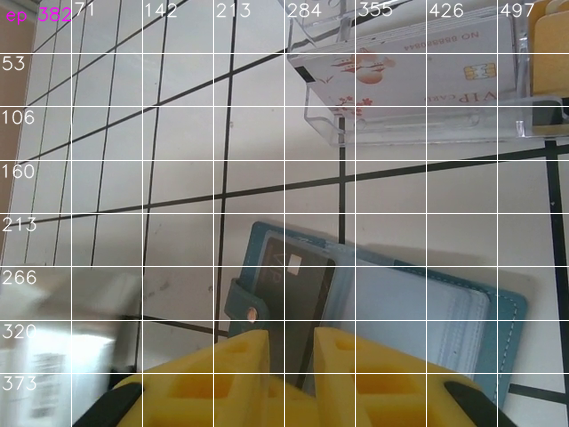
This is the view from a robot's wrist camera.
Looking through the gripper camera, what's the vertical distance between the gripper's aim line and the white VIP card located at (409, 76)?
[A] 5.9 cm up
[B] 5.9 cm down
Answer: [A] 5.9 cm up
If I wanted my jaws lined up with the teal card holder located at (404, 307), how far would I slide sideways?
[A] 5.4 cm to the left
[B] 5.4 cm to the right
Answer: [B] 5.4 cm to the right
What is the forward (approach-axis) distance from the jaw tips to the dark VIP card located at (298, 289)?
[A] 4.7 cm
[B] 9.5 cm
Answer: [B] 9.5 cm
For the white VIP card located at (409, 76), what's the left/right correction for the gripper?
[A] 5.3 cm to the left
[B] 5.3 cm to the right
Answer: [B] 5.3 cm to the right
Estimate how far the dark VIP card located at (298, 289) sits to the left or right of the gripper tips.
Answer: 0.6 cm to the right
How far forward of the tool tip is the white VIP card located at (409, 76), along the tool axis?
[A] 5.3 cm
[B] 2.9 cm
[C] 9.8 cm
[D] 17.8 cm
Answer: [C] 9.8 cm
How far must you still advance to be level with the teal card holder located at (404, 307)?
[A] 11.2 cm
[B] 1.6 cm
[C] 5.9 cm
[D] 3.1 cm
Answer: [C] 5.9 cm
